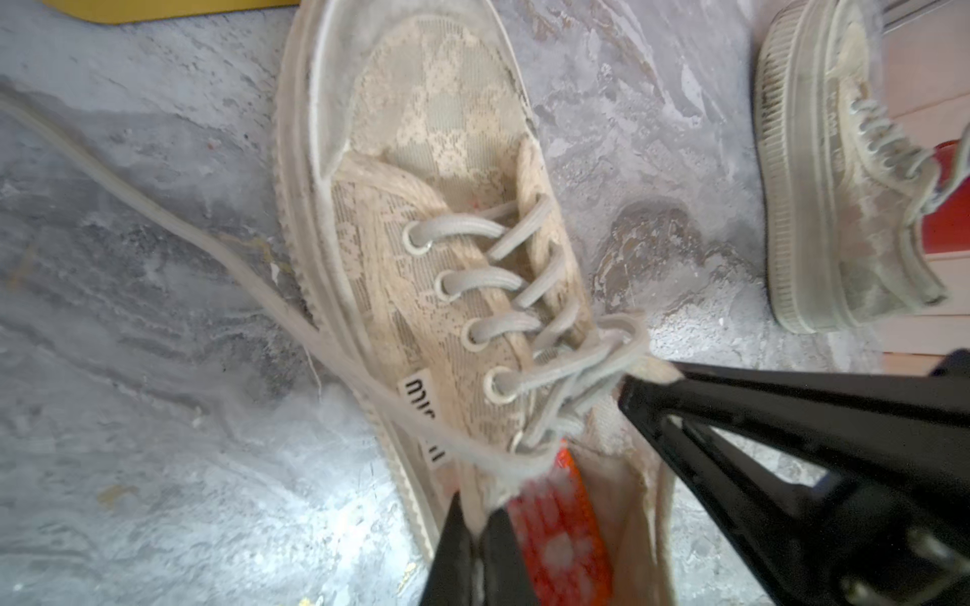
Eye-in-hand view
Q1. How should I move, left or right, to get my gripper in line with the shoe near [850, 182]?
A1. right

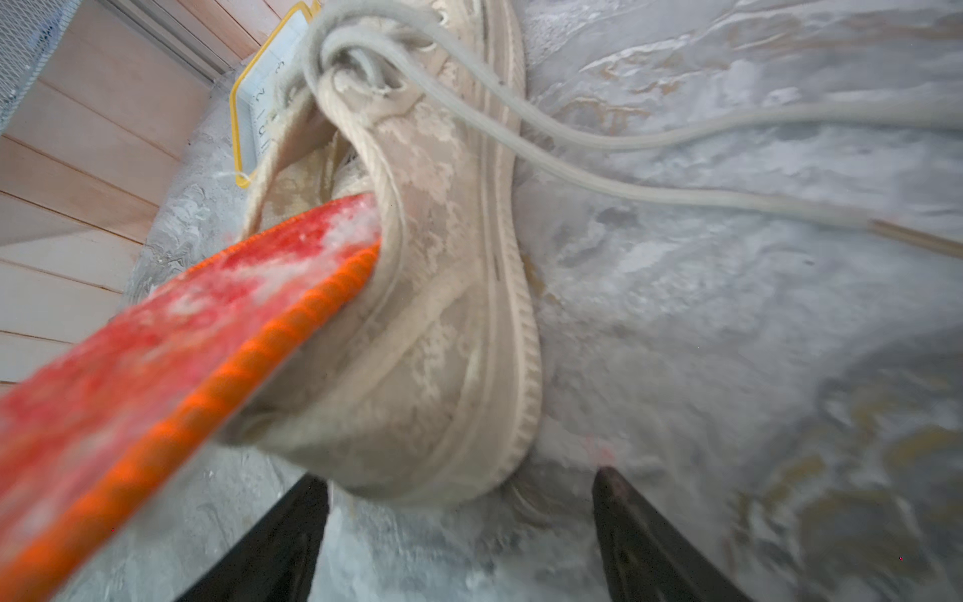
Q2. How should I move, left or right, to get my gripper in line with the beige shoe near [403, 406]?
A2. left

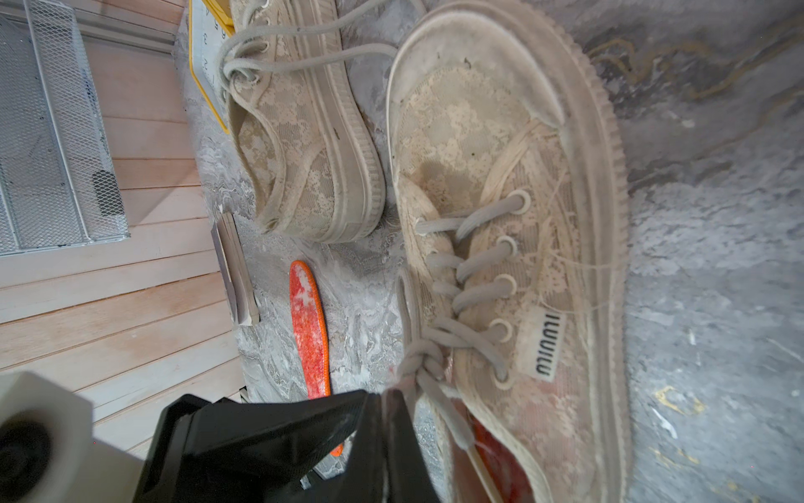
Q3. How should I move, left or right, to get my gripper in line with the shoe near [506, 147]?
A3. right

